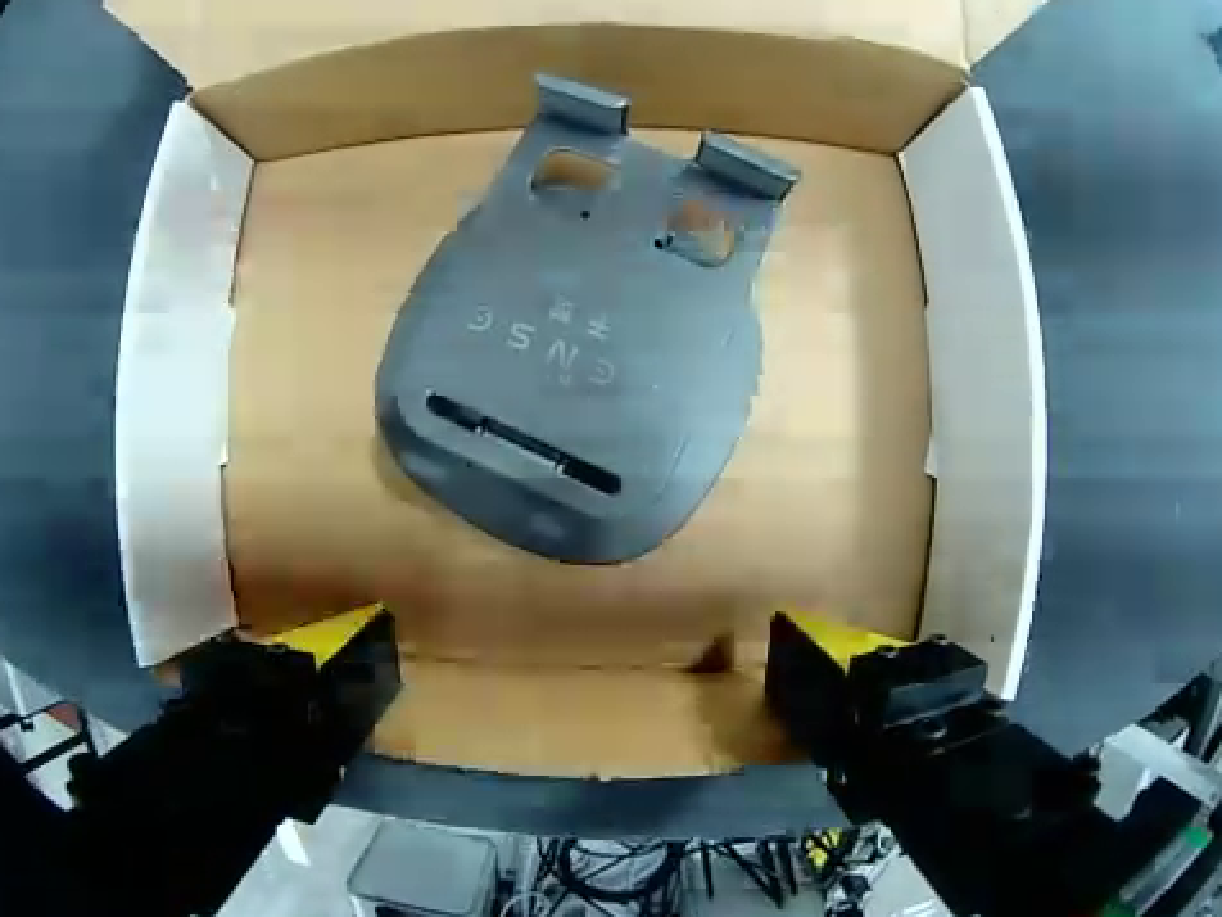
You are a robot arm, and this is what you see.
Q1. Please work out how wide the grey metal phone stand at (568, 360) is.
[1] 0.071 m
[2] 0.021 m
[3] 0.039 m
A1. 1

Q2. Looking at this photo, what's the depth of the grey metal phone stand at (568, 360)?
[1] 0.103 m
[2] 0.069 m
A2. 1

